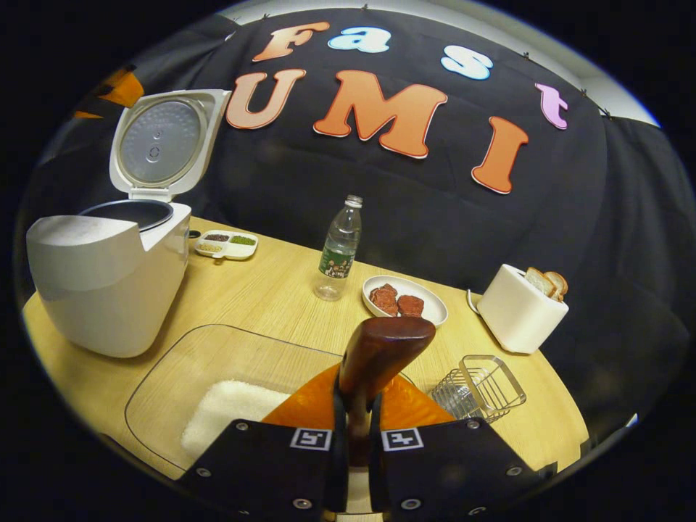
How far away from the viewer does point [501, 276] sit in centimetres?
Looks like 50.2cm.
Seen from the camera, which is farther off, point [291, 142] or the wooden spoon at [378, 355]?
Point [291, 142] is the farther one.
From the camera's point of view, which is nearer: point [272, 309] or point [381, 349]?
Point [381, 349] sits closer.
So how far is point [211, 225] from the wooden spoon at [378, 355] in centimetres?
That's roughly 80.0cm.
